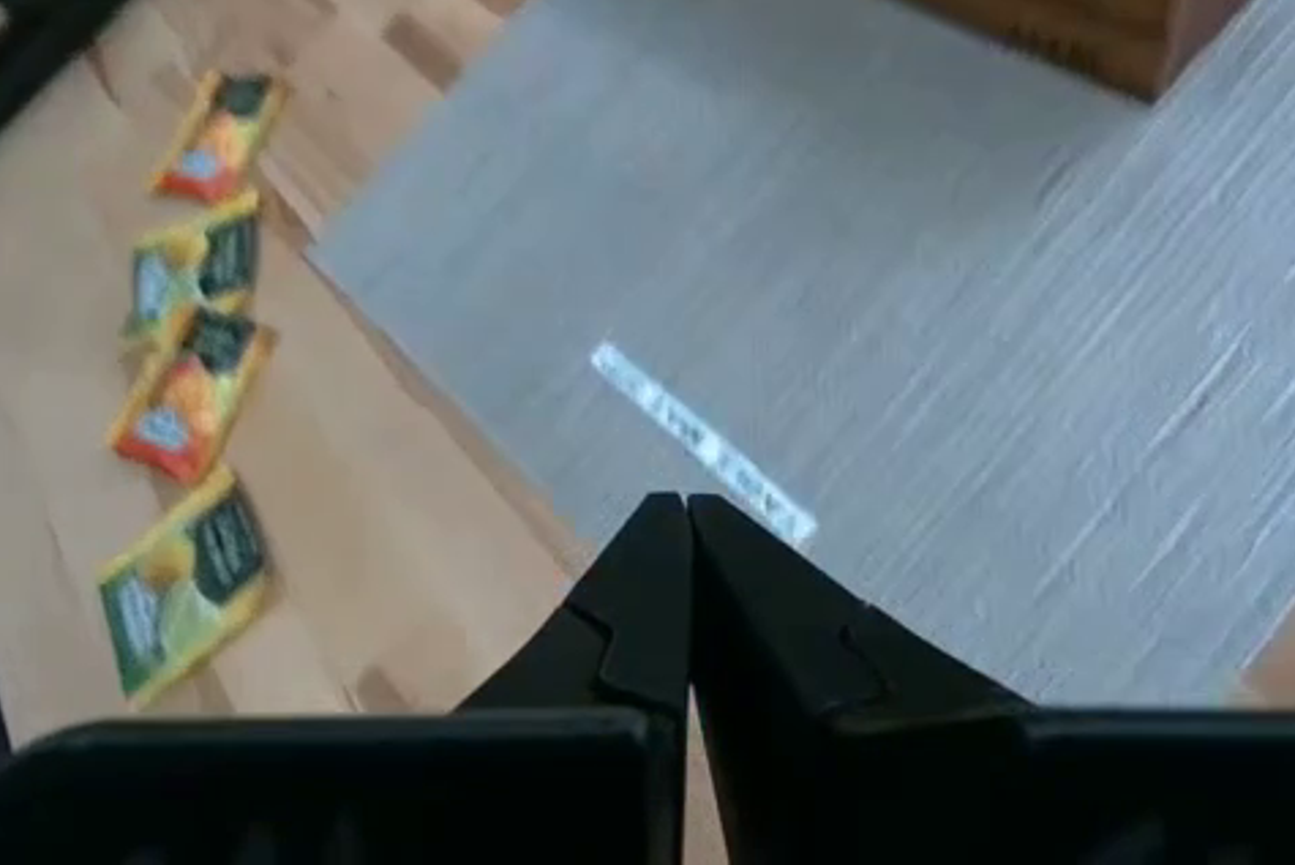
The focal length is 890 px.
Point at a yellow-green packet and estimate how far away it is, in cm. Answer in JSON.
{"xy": [181, 588], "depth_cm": 35.0}
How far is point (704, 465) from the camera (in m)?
0.282
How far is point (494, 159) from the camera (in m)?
0.375
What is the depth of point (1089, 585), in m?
0.226
